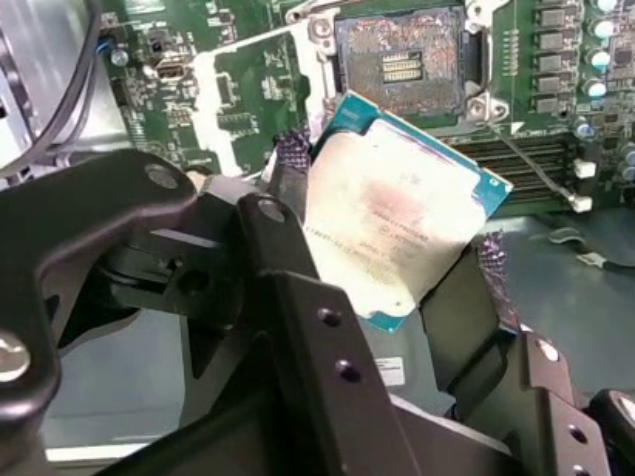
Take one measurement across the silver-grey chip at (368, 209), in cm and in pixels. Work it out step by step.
Physical size ≈ 4.2 cm
Edge pixels: (307, 173), (455, 260)
Size in the image = √((455 − 307)² + (260 − 173)²) = 172 px
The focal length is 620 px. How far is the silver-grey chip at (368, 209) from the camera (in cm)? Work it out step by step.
Depth = focal length × physical size ÷ size in the image = 620 × 4.2 ÷ 172 = 15.1 cm
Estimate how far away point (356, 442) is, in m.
0.068
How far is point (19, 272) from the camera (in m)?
0.072
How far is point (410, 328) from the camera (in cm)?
27.9
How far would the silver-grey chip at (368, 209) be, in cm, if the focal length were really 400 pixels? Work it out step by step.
Depth = focal length × physical size ÷ size in the image = 400 × 4.2 ÷ 172 = 9.8 cm
